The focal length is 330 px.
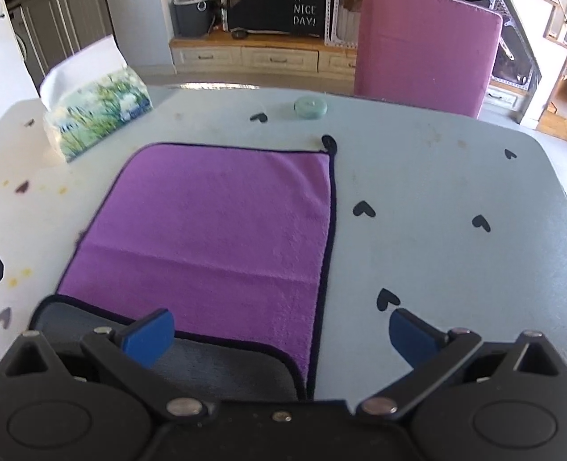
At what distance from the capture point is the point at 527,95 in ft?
5.398

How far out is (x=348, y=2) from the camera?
58.75 inches

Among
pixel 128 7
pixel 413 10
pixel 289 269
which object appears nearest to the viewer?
pixel 289 269

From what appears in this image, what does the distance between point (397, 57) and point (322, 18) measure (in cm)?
54.2

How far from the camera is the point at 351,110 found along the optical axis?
19.99 inches

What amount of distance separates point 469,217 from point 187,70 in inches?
85.44

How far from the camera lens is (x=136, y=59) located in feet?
6.530

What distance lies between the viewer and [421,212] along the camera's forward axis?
38.3 centimetres

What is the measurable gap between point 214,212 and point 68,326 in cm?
20.9

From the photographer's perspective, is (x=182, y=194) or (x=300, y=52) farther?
(x=300, y=52)

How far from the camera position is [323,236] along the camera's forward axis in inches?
14.06

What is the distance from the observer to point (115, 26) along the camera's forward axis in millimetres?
1777

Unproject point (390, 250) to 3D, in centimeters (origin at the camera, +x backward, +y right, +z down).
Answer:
(-35.2, 11.7, 2.2)

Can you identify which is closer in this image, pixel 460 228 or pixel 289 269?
pixel 289 269

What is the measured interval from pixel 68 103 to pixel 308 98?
38.6 cm

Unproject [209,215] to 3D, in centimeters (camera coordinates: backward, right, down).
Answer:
(-37.5, -8.5, -1.8)

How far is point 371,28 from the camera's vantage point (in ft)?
4.579

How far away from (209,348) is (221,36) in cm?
212.7

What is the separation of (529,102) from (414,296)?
223.2cm

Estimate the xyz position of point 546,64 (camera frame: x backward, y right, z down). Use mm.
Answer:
(-1402, 1665, -1047)

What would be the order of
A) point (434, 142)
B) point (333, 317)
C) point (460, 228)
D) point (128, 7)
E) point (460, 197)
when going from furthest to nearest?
1. point (128, 7)
2. point (434, 142)
3. point (460, 197)
4. point (460, 228)
5. point (333, 317)

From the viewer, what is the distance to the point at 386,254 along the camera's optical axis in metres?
0.349
